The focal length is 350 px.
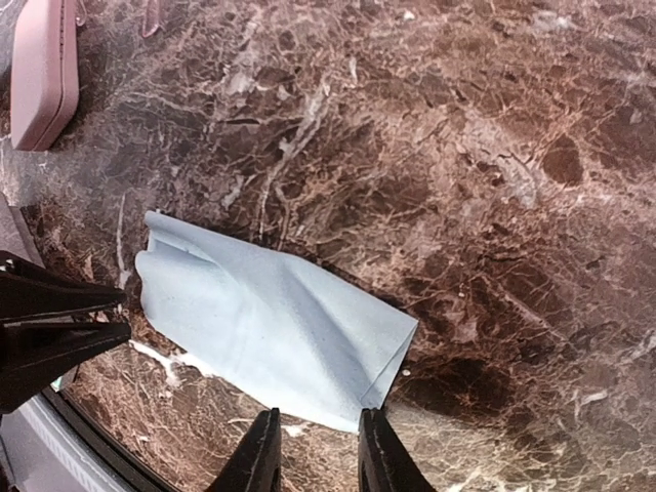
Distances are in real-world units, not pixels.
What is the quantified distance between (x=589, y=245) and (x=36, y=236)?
0.352 m

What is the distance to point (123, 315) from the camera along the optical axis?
0.183m

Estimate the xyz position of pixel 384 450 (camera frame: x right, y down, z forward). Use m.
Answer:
(0.015, 0.046, 0.069)

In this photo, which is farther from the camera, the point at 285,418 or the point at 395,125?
the point at 285,418

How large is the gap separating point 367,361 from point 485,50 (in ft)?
0.406

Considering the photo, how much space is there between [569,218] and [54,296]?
202 millimetres

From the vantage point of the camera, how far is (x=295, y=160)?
0.442 feet

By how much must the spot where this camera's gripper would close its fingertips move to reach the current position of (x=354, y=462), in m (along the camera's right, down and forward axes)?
(0.015, 0.043, 0.041)

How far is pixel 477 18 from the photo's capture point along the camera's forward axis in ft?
0.339

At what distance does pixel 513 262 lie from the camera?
0.108m

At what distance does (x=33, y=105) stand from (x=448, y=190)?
25.6 centimetres

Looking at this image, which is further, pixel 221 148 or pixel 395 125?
pixel 221 148

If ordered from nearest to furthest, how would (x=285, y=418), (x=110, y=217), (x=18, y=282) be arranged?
(x=18, y=282) < (x=285, y=418) < (x=110, y=217)

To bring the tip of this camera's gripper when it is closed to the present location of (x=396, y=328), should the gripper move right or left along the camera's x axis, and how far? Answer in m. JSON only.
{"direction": "right", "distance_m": 0.028}

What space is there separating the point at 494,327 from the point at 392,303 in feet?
0.127

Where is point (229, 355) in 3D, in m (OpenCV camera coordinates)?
(-0.041, 0.049, 0.151)

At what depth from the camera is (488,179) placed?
10.9 cm

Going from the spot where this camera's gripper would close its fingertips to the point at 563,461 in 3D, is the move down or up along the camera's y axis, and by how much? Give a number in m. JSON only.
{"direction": "down", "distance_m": 0.036}

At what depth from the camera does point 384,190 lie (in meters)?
0.123

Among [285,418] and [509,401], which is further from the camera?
[285,418]

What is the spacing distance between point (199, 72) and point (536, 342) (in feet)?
0.610

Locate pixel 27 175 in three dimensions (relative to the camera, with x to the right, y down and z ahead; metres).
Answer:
(-0.256, -0.062, 0.231)

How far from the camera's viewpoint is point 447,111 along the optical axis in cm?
11.2

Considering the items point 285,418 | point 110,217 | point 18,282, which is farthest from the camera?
point 110,217

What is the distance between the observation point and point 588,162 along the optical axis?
0.309 ft

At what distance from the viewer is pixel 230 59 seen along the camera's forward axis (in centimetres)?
14.3

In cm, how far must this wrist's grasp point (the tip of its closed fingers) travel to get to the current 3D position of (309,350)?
4.0
